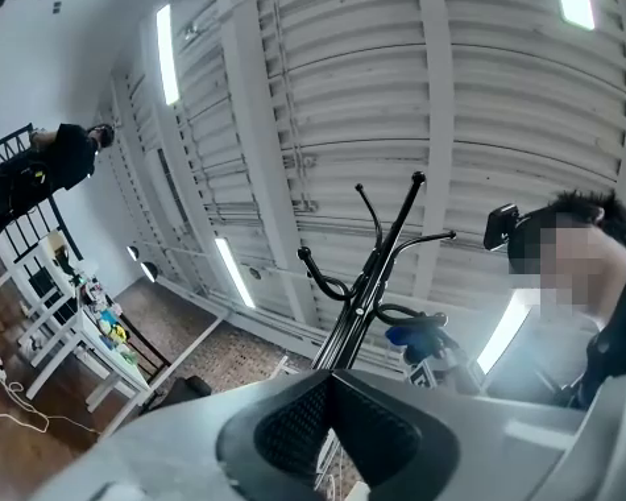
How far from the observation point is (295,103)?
1735 mm

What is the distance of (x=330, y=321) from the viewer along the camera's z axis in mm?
3224

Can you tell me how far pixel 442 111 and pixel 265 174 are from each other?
162.4cm

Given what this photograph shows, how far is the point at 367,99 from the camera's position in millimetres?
1425

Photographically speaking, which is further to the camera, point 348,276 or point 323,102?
point 348,276

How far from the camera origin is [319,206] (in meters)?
2.21

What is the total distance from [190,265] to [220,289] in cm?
118.2

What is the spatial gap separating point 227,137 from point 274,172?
0.96 meters

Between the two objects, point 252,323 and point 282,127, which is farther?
point 252,323

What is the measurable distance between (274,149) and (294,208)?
0.71 metres

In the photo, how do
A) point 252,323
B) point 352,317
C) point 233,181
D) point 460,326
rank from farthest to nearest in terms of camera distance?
point 252,323 → point 233,181 → point 460,326 → point 352,317

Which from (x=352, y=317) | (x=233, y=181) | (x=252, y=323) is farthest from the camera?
(x=252, y=323)

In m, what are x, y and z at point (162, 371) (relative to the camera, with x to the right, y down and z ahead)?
(-2.841, 2.134, 2.847)

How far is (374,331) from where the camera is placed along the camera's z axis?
274.0 centimetres

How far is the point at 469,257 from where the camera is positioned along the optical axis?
157.4 centimetres

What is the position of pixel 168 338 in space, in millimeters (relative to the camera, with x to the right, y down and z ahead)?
(-3216, 1827, 3628)

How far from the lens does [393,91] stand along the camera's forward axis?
4.237 ft

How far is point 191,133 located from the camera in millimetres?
2608

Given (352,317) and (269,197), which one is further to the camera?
(269,197)

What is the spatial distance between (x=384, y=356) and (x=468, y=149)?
2.52 m

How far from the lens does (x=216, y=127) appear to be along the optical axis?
7.650 feet

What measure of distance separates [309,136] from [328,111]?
0.31 m

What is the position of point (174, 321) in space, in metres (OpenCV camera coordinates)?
(-3.303, 1.583, 4.064)
